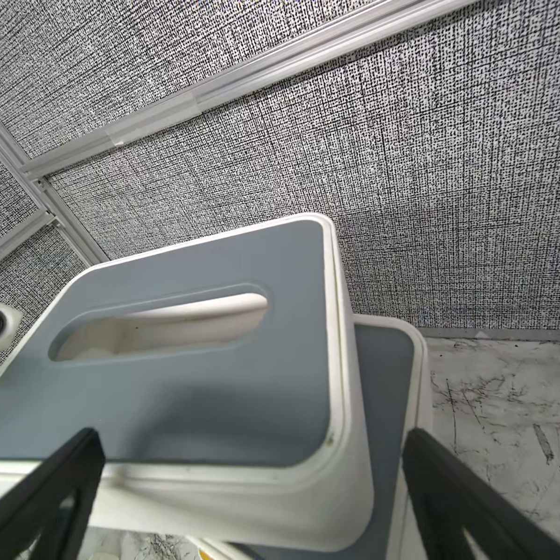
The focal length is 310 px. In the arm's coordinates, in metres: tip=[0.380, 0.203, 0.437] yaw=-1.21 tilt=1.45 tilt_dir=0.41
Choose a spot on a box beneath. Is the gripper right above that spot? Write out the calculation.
Box beneath: at (385, 388)
Spot straight below the gripper: (260, 455)
Gap right in the image: about 0.045 m
Gap up in the image: about 0.043 m
Image right, in the arm's axes = (cos(yaw), sin(yaw)) = (cos(-1.21), sin(-1.21)) = (0.353, -0.936)
Image up, in the arm's axes = (-sin(yaw), cos(yaw)) = (0.936, 0.353)
Move = gap right * image right + gap up * image up = 0.045 * (0.353, -0.936) + 0.043 * (0.936, 0.353) = (0.056, -0.027) m
Target = tip + move = (0.380, 0.203) + (0.056, -0.027) = (0.436, 0.176) m
Length of the move = sqrt(0.056^2 + (-0.027)^2) = 0.062 m
Lined up (within 0.02 m)? 0.062 >= 0.02, so no
